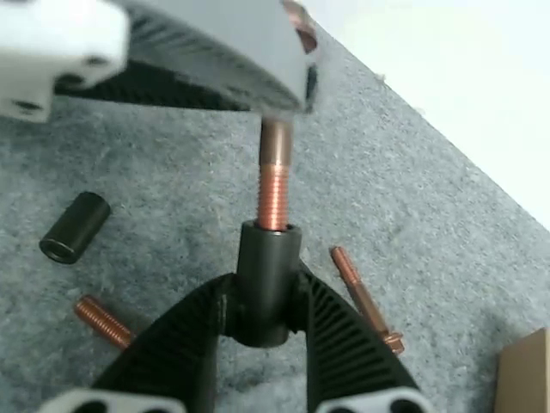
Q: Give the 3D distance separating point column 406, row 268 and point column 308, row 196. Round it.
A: 9 cm
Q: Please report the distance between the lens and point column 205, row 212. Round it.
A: 24 cm
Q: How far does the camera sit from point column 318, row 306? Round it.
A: 11 cm
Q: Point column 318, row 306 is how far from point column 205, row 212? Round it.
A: 14 cm
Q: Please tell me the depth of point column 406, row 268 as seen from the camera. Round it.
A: 28 cm
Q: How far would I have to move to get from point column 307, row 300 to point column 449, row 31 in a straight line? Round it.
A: 40 cm
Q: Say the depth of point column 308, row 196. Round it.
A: 28 cm
